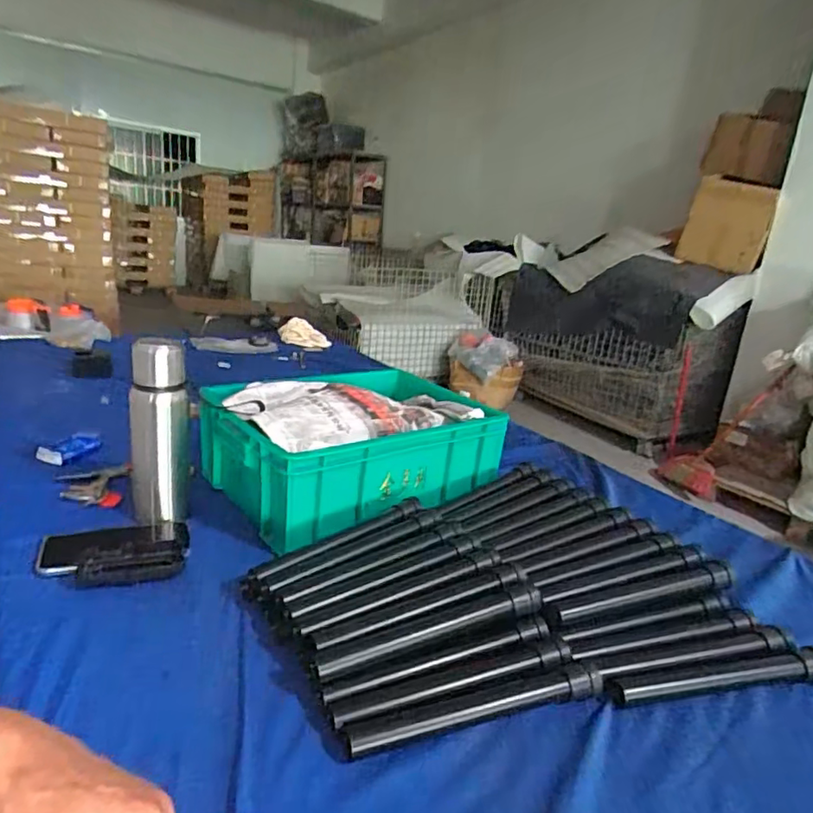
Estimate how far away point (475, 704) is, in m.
0.496
